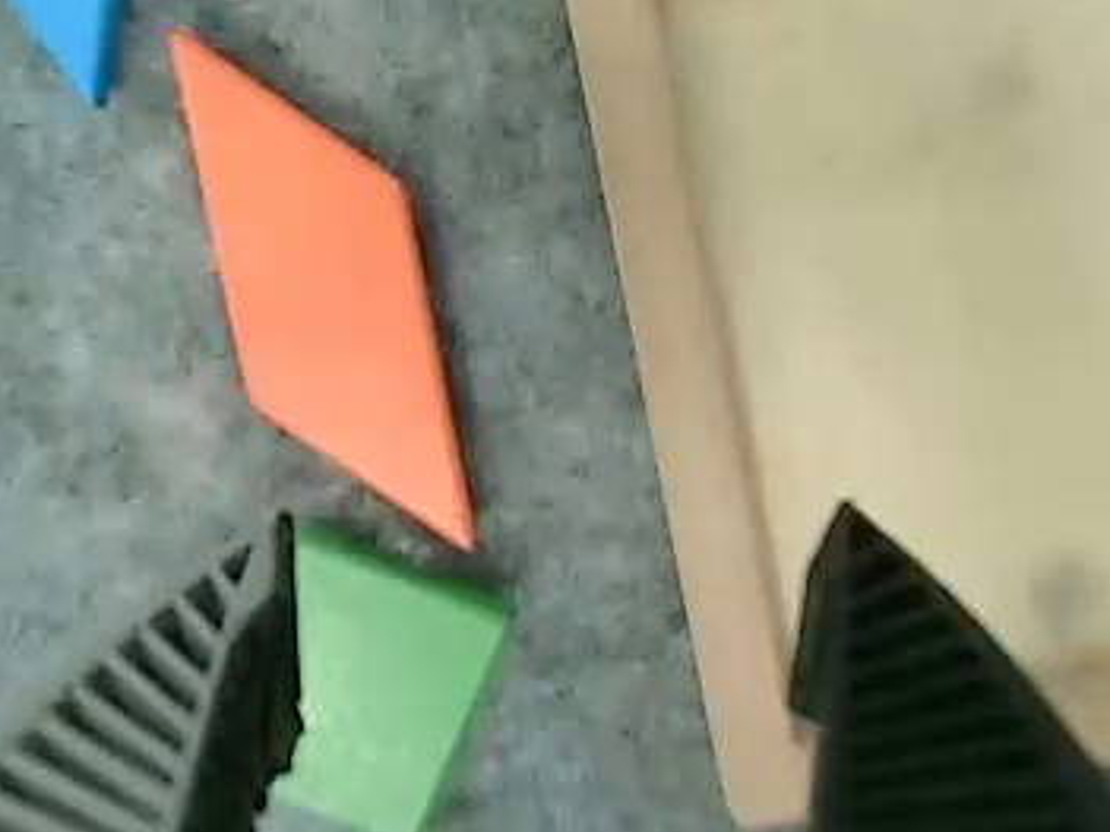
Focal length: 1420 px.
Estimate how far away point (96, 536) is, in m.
0.196
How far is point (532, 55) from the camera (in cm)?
18.7
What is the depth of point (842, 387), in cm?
18.7
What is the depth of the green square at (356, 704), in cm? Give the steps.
Actual span ≈ 3.5 cm
Edge pixels: (317, 810), (409, 567)
Span in the image = sqrt((409 - 317)^2 + (810 - 567)^2) = 260 px
Distance = focal length * actual span / span in the image = 1420 * 3.5 / 260 = 19.1 cm
